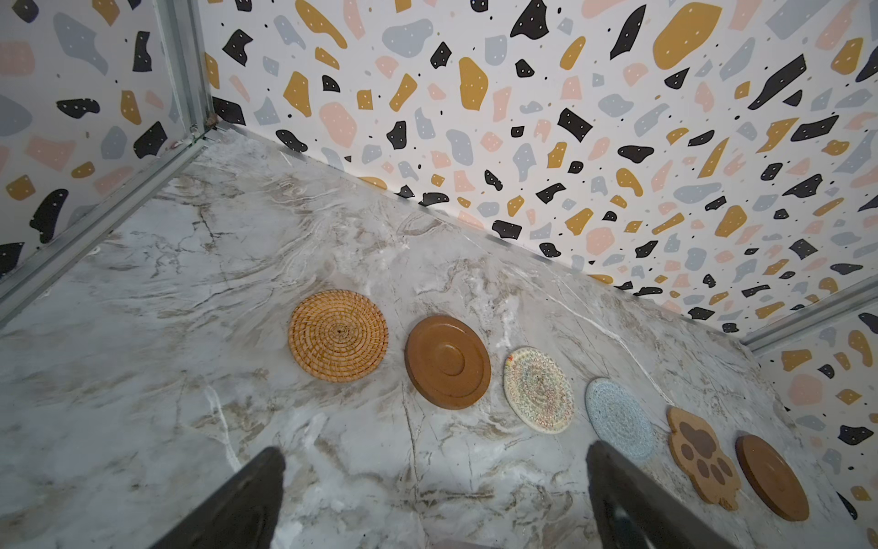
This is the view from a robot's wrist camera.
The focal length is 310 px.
The camera sees the orange coaster at a depth of 13.3 inches.
The real width of the orange coaster is roughly 4.2 inches.
